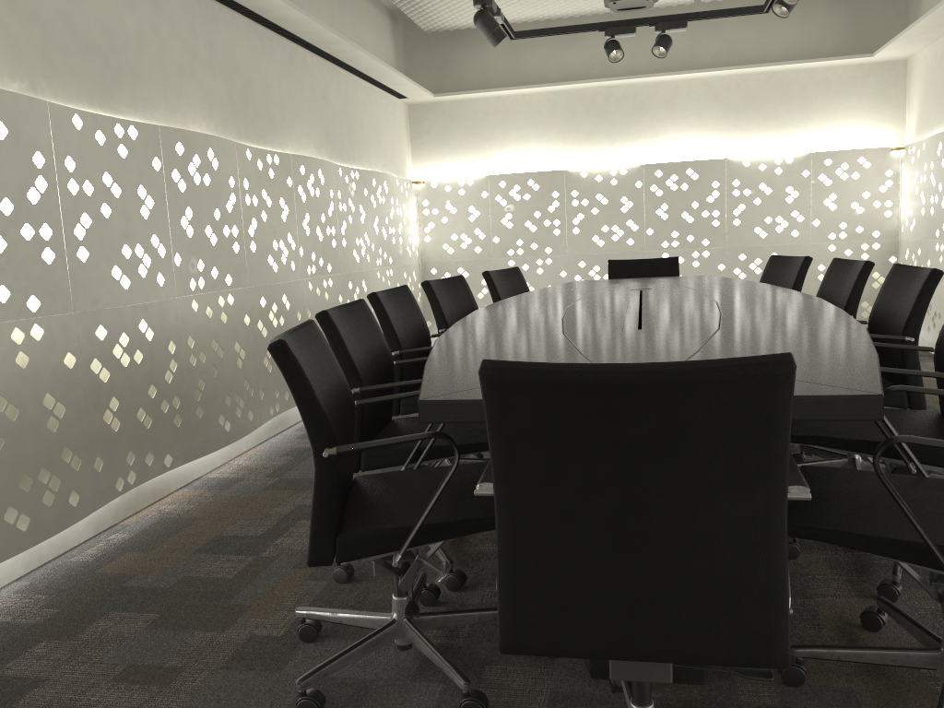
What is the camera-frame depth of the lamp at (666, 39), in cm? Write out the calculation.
Edge pixels: (684, 20), (657, 57)
Real span across the view ≈ 26.3 cm
Span in pixels = √((684 - 657)² + (57 - 20)²) = 46 px
Focal length ≈ 820 px
Depth = focal length · real span / span in pixels = 820 · 26.3 / 46 = 468.8 cm
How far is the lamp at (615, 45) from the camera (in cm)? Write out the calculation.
Edge pixels: (618, 26), (618, 62)
Real span across the view ≈ 20.4 cm
Span in pixels = 62 - 26 = 36 px
Depth = focal length · real span / span in pixels = 820 · 20.4 / 36 = 464.7 cm
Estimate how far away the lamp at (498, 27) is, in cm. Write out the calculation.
Edge pixels: (497, 9), (497, 46)
Real span across the view ≈ 18.6 cm
Span in pixels = 46 - 9 = 37 px
Depth = focal length · real span / span in pixels = 820 · 18.6 / 37 = 412.2 cm
